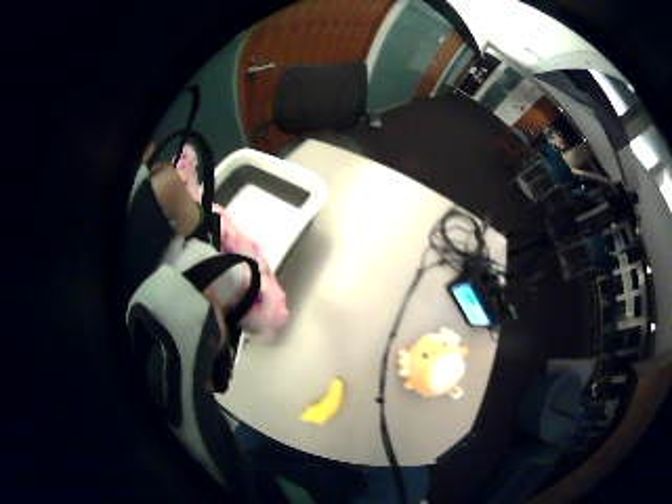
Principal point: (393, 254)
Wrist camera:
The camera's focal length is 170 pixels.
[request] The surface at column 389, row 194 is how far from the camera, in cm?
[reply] 46.5 centimetres.
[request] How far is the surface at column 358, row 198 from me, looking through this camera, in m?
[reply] 0.439 metres.
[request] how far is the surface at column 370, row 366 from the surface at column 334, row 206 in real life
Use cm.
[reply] 38.4 centimetres.
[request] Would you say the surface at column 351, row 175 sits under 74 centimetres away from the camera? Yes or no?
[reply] Yes.
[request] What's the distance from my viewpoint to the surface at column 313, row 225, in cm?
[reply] 38.4 centimetres.
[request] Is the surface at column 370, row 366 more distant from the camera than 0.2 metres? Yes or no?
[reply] Yes.
